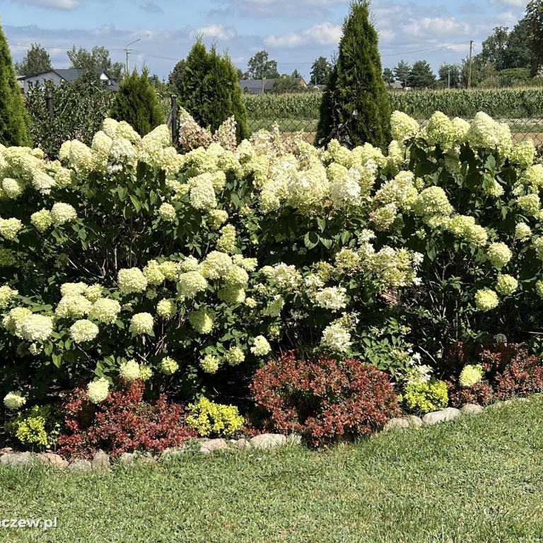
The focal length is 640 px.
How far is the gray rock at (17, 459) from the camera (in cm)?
348.4
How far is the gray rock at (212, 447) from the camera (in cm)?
366.2
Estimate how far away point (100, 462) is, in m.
3.48
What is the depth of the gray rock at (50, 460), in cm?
351.6
